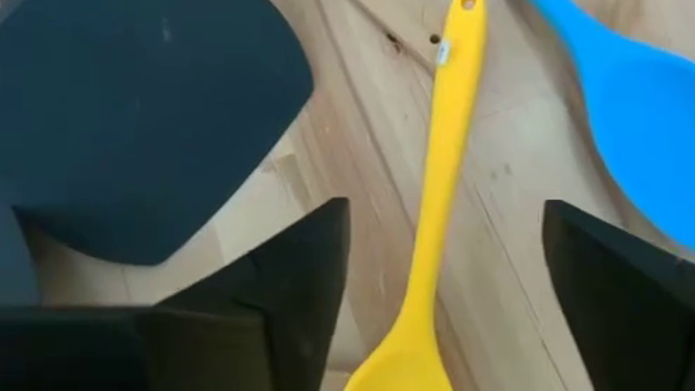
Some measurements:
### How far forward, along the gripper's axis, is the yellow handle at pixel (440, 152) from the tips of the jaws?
About 6 centimetres

